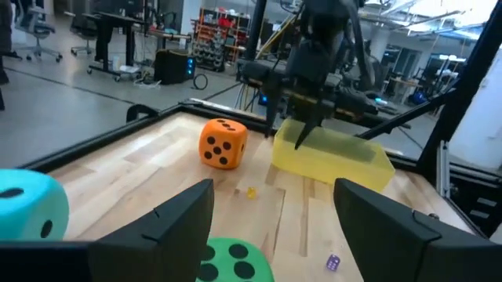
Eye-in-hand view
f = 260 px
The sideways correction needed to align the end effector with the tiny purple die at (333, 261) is 9.3 cm right.
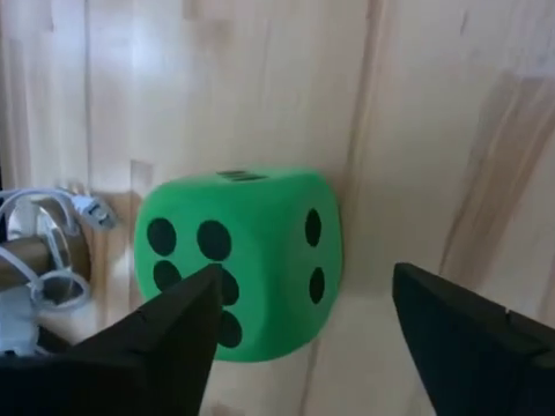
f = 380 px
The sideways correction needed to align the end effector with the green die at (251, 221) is 2.0 cm left.
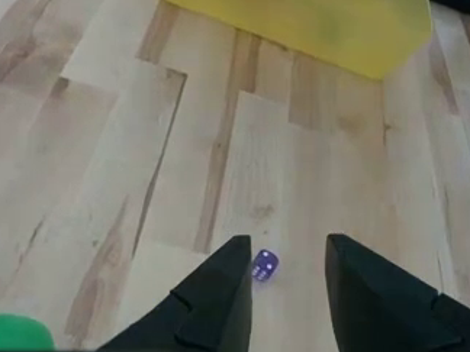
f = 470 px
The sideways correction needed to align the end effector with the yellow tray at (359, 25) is 8.4 cm right.
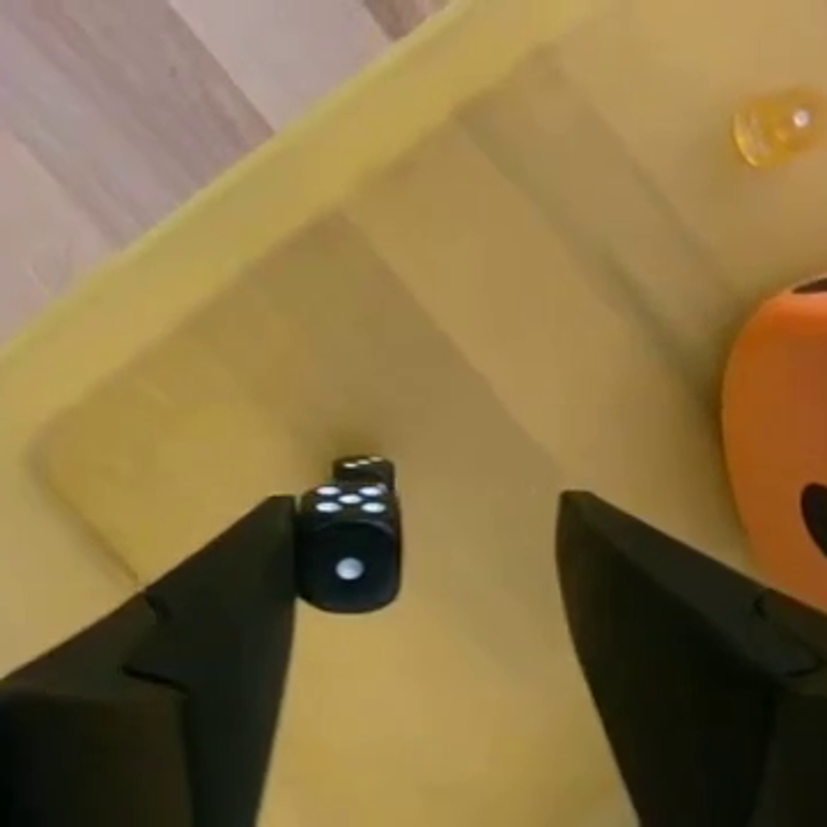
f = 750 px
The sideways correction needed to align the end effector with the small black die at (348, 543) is 1.4 cm left.
